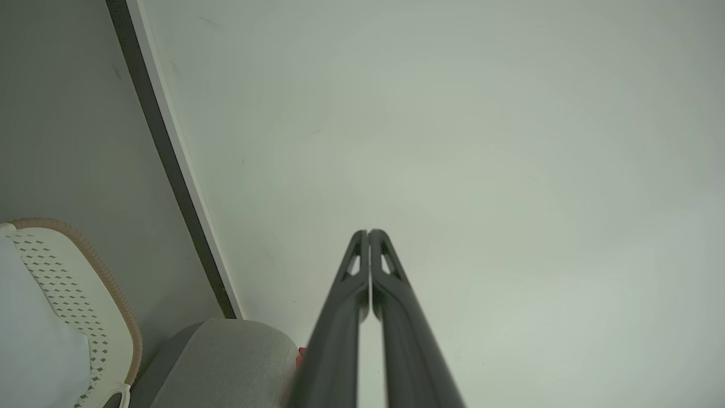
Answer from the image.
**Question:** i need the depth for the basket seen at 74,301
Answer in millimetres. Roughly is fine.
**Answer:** Looks like 389 mm.

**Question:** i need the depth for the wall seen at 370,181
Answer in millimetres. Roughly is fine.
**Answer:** Looks like 683 mm.

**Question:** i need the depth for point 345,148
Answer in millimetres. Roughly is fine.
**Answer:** Looks like 642 mm.

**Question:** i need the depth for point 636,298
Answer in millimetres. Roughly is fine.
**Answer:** Looks like 854 mm.

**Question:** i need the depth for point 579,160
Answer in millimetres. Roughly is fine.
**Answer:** Looks like 634 mm.

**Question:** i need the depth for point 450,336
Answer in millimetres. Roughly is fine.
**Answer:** Looks like 983 mm.

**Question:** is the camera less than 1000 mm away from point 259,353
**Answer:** Yes.

